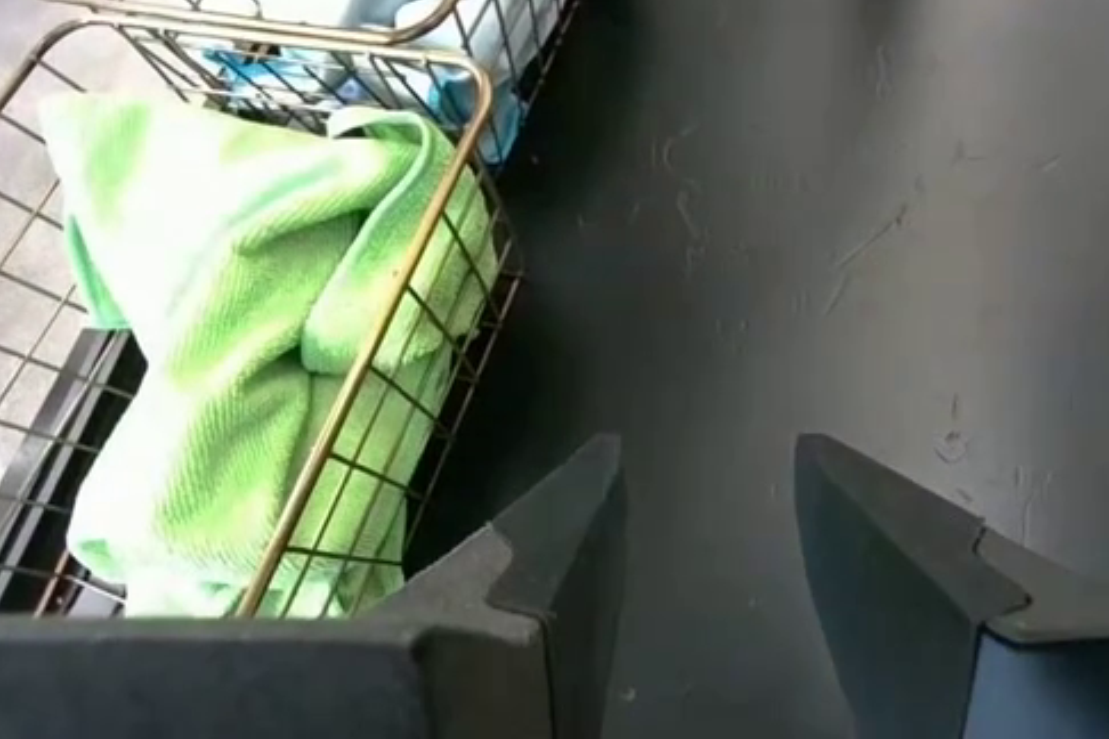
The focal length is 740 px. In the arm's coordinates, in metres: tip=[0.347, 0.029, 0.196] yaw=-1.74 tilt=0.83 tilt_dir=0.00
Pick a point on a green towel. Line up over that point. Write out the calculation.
Green towel: at (240, 222)
Spot straight below the gripper: (766, 611)
Error right in the image ≈ -0.170 m
Error up in the image ≈ 0.120 m
Image right, in the arm's axes = (cos(yaw), sin(yaw)) = (cos(-1.74), sin(-1.74)) = (-0.168, -0.986)
Image up, in the arm's axes = (-sin(yaw), cos(yaw)) = (0.986, -0.168)
Move = error right × image right + error up × image up = -0.170 × (-0.168, -0.986) + 0.120 × (0.986, -0.168) = (0.147, 0.147) m
Goal = tip + move = (0.347, 0.029) + (0.147, 0.147) = (0.494, 0.176) m
Length of the move = √(0.147² + 0.147²) = 0.208 m
Lined up to begin with (within 0.02 m)? 0.208 ≥ 0.02, so no
